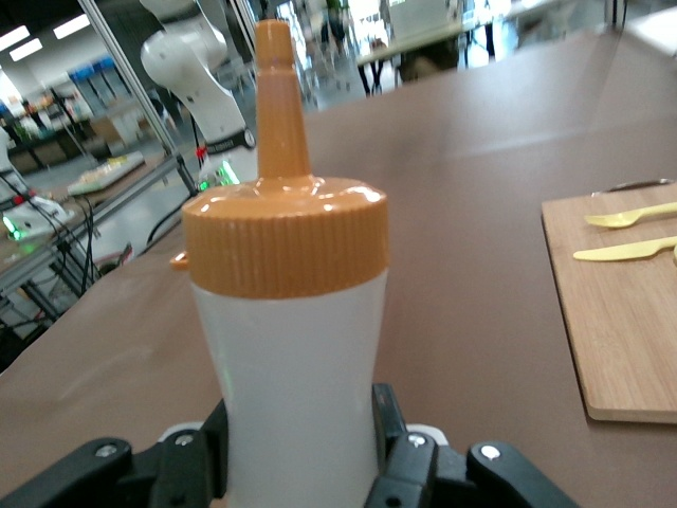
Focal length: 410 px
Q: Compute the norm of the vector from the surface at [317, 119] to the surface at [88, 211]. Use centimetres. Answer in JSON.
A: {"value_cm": 93.3}
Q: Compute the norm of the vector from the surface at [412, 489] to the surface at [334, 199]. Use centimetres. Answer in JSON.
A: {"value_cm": 6.6}
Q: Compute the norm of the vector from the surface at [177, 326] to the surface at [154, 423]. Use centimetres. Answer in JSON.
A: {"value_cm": 18.7}
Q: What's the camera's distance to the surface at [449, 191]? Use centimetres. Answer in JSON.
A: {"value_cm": 72.2}
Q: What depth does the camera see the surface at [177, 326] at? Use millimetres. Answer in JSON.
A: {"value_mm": 642}
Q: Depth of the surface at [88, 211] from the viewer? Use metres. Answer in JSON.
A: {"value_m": 1.535}
